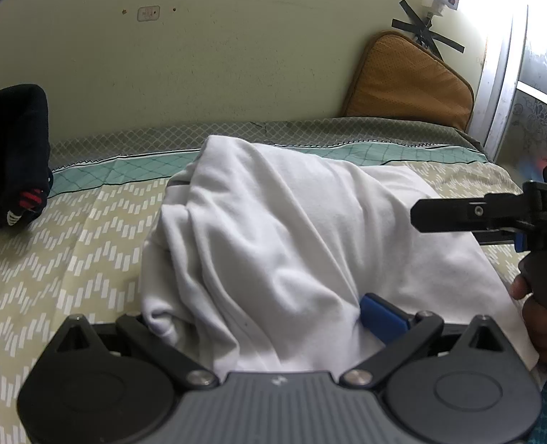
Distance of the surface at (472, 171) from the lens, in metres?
~0.345 metres.

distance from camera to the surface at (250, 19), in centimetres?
~31.4 centimetres.

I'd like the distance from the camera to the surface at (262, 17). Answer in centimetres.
~31.6 centimetres.

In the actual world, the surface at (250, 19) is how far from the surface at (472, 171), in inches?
~16.7 inches.

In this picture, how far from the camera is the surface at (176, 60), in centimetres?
~32.4 centimetres.

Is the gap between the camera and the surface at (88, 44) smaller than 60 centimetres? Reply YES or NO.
YES.

